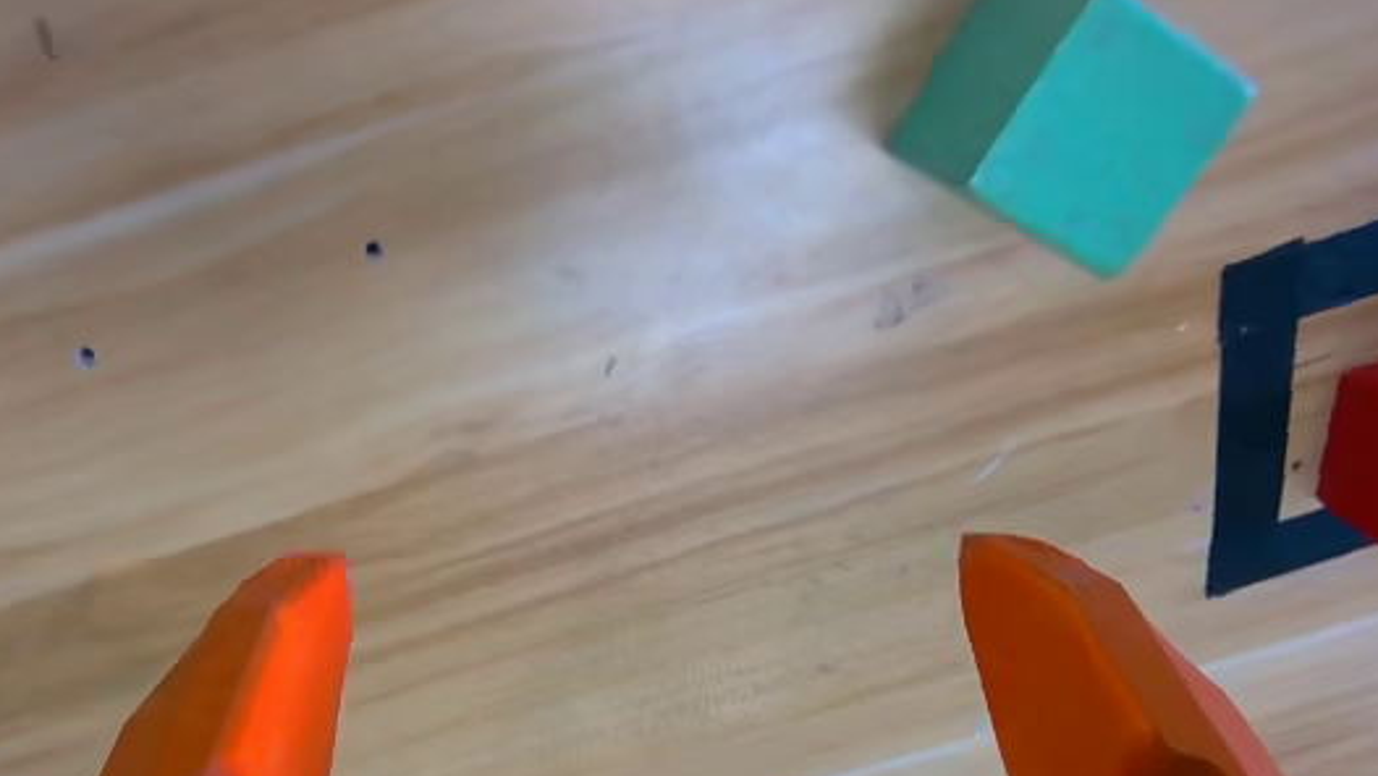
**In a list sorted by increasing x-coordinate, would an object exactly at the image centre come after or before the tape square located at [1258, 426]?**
before

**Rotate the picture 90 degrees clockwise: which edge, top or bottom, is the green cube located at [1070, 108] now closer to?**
bottom

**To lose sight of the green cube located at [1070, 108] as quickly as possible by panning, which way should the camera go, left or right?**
left

